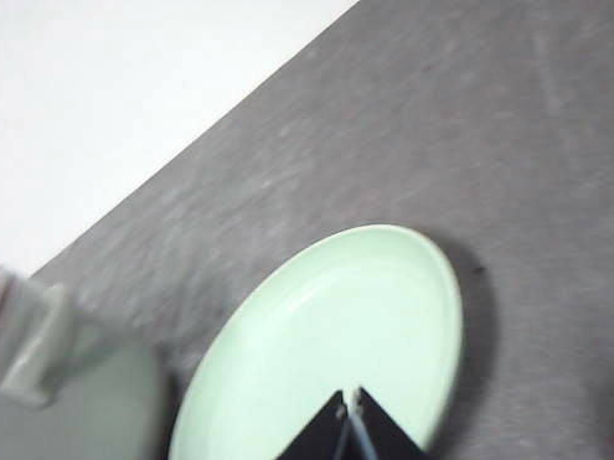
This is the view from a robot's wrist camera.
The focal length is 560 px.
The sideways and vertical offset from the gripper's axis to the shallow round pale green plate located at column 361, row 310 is 0.7 centimeters to the right and 5.6 centimeters down.
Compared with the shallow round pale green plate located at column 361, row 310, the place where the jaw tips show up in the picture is lower.
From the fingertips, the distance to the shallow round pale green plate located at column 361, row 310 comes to 20.0 centimeters.
